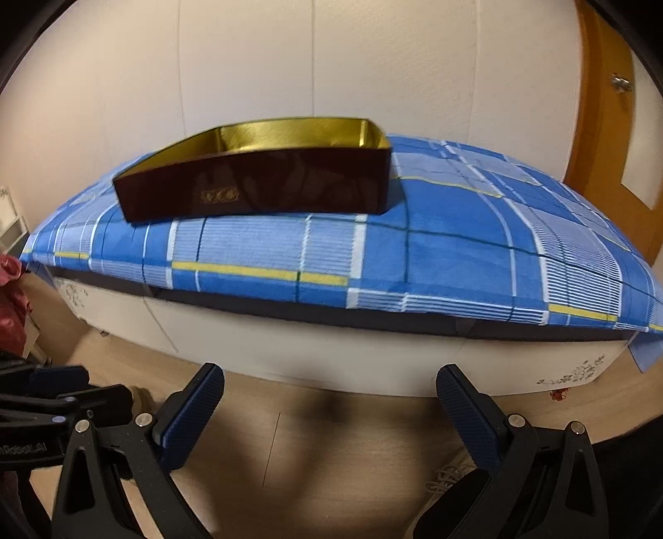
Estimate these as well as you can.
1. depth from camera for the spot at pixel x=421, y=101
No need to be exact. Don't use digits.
fifty centimetres
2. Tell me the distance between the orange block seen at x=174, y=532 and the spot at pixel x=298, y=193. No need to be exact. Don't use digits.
orange block not visible
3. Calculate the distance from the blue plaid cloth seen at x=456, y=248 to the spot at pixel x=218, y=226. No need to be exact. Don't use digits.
twenty centimetres
